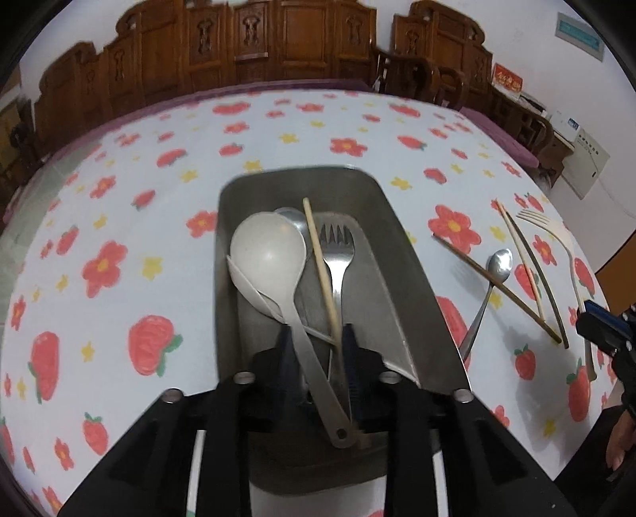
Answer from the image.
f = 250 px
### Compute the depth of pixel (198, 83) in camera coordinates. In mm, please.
About 790 mm.

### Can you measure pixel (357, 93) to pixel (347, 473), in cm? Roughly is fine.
About 69 cm, straight-line.

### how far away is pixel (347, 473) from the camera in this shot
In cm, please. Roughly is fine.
About 11 cm.

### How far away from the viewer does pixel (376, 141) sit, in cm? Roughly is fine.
About 33 cm from the camera.

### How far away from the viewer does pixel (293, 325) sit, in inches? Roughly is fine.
The camera is 6 in from pixel (293, 325).

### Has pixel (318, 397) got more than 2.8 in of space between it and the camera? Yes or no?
yes

